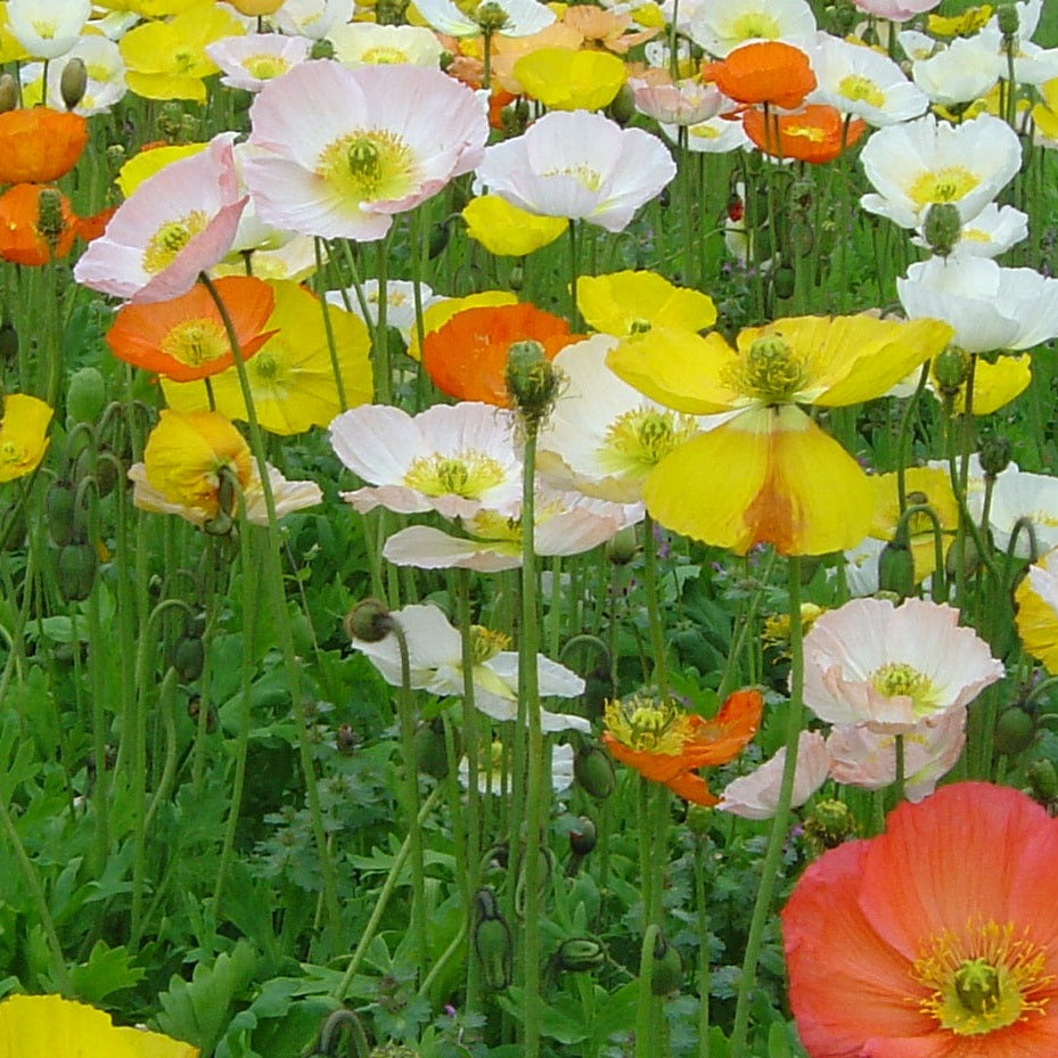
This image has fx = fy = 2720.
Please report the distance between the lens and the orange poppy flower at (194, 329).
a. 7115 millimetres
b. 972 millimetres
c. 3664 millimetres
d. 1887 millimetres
b. 972 millimetres
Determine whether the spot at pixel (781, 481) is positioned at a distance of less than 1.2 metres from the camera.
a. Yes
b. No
a. Yes
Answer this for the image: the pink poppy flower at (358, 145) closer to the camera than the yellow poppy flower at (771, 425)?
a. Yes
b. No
b. No
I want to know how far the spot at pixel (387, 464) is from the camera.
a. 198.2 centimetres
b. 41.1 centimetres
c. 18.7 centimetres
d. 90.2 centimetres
d. 90.2 centimetres
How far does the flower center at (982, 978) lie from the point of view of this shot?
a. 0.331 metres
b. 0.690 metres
b. 0.690 metres
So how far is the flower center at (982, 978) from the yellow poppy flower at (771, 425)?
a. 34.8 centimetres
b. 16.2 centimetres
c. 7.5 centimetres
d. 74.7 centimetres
b. 16.2 centimetres
